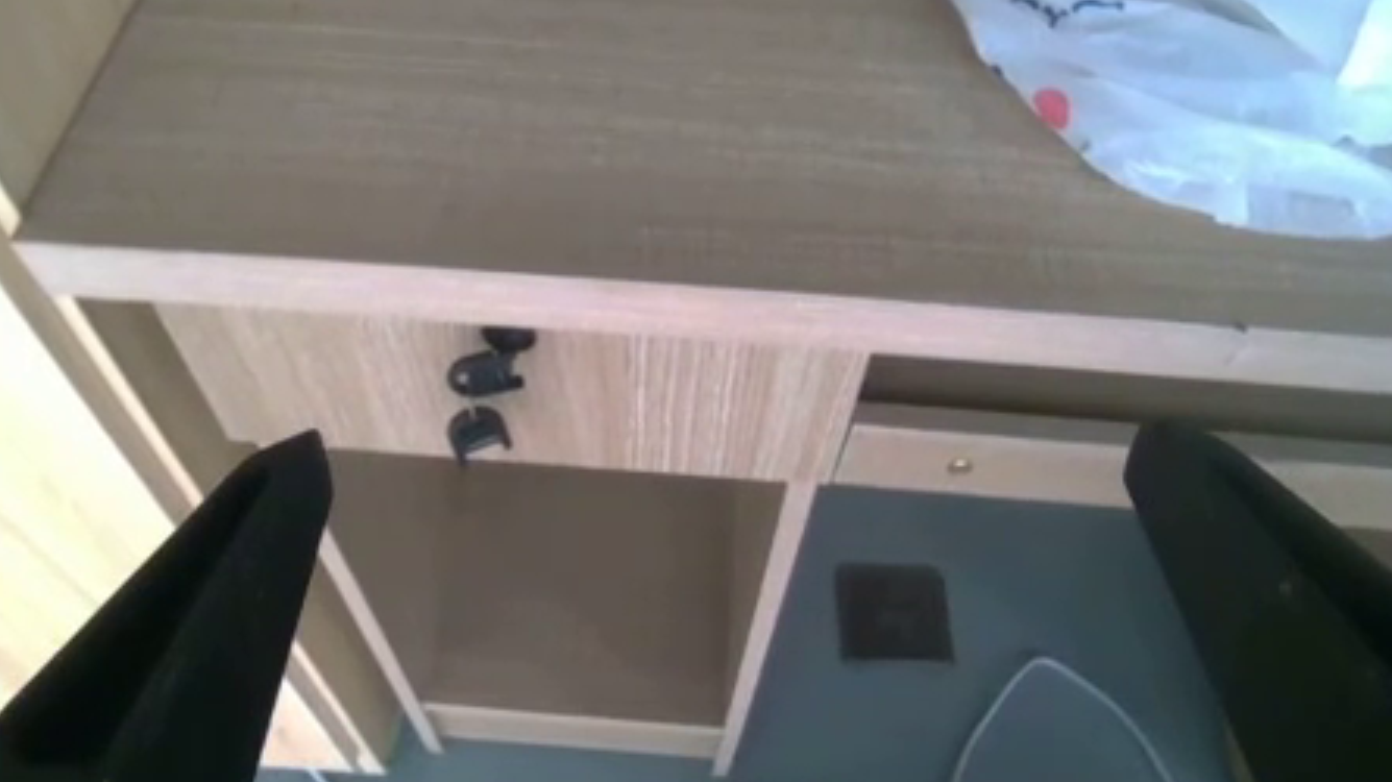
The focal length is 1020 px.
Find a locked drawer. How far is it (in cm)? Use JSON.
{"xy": [652, 405], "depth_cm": 45.5}
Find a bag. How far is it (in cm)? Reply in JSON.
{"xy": [1293, 76], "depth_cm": 35.0}
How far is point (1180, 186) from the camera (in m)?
0.38
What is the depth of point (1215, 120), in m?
0.36
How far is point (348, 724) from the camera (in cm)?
84.4
